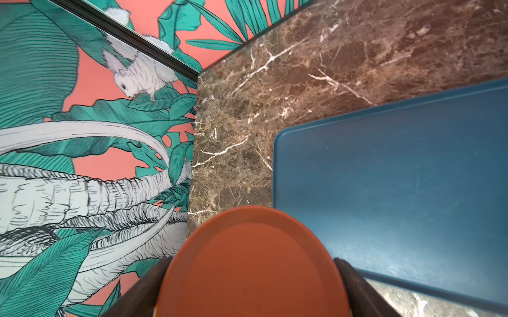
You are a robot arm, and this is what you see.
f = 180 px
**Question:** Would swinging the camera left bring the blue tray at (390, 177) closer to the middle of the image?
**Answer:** no

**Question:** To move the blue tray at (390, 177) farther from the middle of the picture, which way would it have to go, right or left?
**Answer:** right

